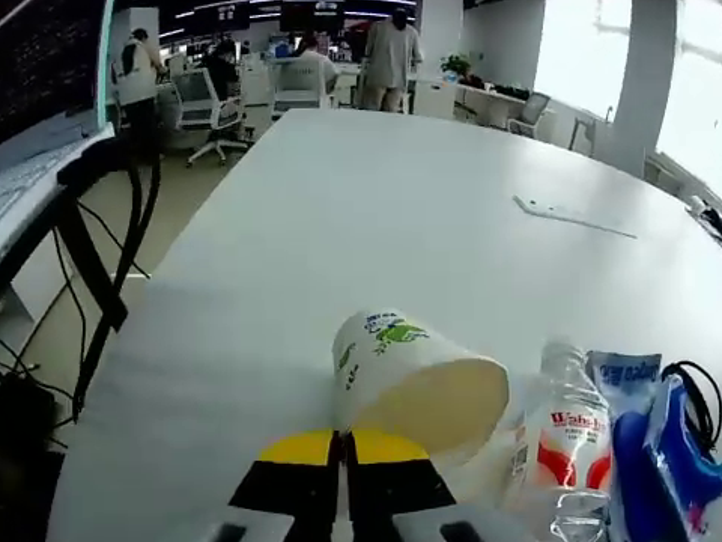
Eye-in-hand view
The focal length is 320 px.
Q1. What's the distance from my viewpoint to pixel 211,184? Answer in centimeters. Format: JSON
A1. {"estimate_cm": 214.1}

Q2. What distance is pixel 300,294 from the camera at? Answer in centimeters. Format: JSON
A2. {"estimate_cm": 25.2}

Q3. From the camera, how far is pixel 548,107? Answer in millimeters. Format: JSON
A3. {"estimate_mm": 3027}

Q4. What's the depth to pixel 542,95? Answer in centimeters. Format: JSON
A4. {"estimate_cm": 239.0}

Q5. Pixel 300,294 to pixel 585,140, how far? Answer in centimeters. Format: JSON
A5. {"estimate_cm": 345.0}

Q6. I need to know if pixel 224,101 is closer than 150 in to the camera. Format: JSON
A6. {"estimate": true}

